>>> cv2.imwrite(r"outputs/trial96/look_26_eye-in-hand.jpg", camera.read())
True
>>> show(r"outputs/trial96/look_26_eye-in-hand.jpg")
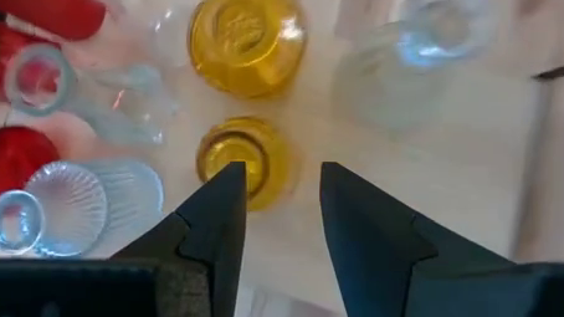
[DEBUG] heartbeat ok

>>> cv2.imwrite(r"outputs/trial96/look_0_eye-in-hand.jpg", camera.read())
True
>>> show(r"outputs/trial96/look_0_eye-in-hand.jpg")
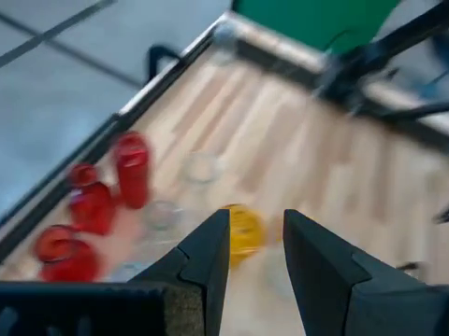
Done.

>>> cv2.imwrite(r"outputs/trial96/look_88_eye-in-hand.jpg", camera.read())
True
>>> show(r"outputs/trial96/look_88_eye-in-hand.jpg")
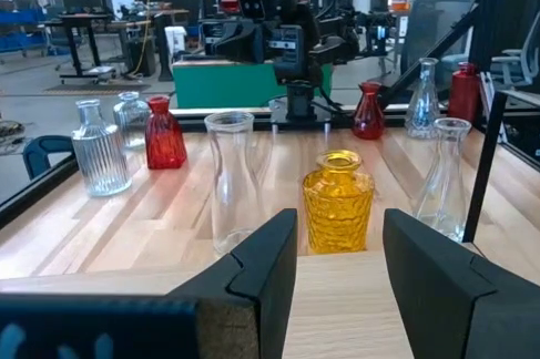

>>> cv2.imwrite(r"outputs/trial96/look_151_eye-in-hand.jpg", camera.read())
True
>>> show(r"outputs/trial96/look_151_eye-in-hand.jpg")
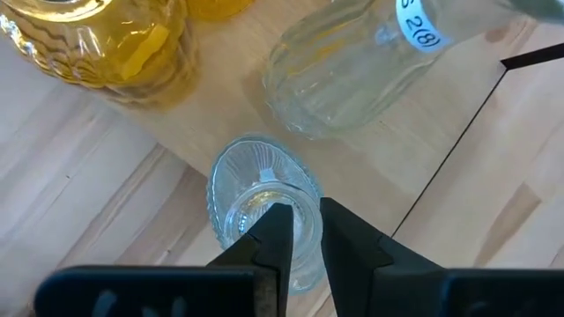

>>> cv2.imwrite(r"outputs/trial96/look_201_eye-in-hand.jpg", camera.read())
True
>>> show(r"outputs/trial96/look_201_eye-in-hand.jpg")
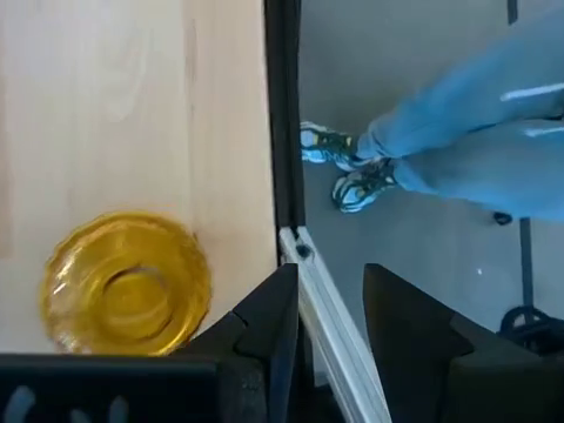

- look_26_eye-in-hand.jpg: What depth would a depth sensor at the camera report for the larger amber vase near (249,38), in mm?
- Around 218mm.
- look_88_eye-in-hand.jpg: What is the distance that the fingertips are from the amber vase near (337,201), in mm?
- The gap is 234mm.
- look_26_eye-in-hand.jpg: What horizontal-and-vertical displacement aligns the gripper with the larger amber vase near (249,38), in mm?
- Just 12mm to the left and 18mm up.
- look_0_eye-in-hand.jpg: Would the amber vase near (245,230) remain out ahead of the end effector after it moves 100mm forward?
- Yes.
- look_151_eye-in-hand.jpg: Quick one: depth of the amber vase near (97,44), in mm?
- Close to 90mm.
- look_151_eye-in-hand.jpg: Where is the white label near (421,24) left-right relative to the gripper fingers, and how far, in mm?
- 26mm to the right, more or less.
